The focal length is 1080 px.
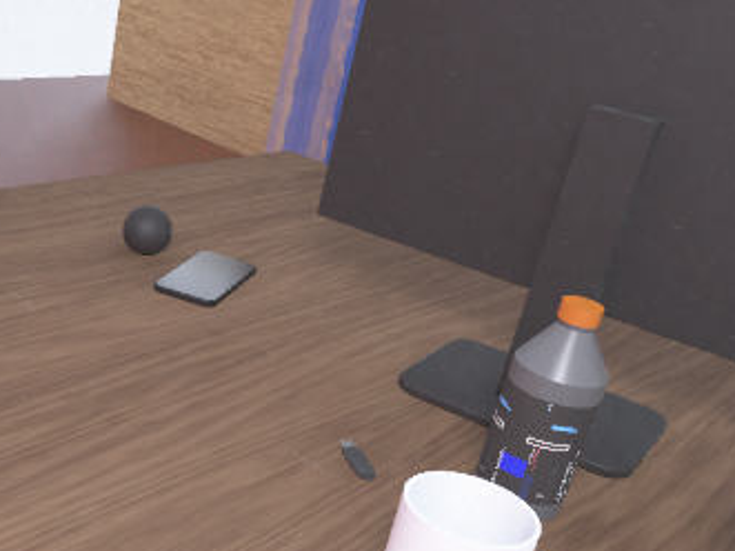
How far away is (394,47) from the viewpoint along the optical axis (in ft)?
3.44

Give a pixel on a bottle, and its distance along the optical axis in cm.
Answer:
(547, 409), 82.1 cm

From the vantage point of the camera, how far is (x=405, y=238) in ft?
3.54

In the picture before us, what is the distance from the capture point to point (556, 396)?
2.681 feet

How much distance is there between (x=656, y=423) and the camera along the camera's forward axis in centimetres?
106.6

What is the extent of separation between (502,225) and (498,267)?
0.04m

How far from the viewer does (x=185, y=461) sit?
2.643ft

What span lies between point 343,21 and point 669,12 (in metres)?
1.07

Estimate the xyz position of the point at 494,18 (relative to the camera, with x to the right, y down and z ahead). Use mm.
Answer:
(105, -222, 1002)

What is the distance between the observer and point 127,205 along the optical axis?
1.36 meters

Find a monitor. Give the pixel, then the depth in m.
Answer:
[687, 132], 0.953 m

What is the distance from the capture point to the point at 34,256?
3.698ft

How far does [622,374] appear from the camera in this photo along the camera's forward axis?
47.08 inches

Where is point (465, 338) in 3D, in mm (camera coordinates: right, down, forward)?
(101, 68, 1189)
